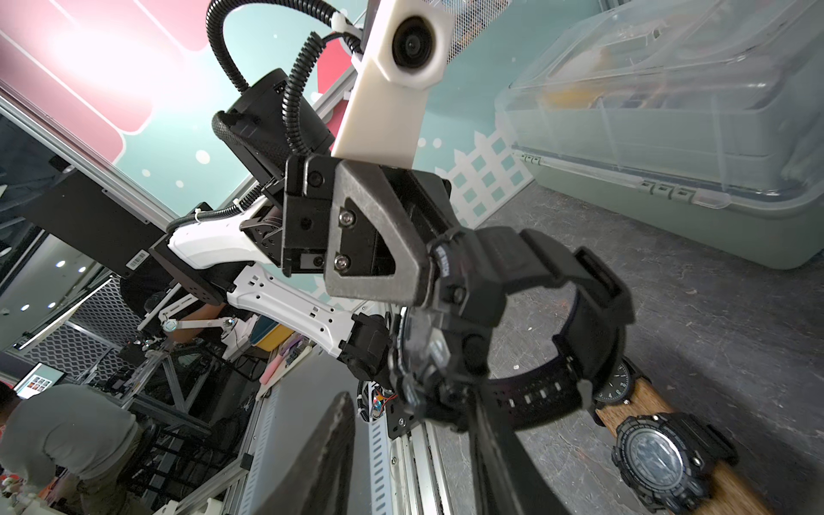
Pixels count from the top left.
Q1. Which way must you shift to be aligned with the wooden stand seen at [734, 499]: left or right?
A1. Going by the photo, right.

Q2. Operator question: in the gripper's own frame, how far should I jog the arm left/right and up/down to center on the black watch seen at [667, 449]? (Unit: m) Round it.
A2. The sideways and vertical offset from the gripper's axis to the black watch seen at [667, 449] is 0.18 m to the right and 0.12 m down.

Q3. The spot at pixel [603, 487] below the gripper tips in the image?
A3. Yes.

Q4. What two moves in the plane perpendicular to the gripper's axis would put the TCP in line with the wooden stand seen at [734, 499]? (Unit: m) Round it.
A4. It's 0.20 m to the right and 0.12 m down in the gripper's frame.

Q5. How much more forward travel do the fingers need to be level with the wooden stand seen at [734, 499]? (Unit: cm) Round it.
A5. Roughly 3 cm ahead of the tips.

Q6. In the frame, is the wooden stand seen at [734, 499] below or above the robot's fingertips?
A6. The wooden stand seen at [734, 499] appears below the robot's fingertips in the frame.

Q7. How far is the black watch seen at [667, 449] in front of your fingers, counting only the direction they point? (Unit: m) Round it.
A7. 0.06 m forward.

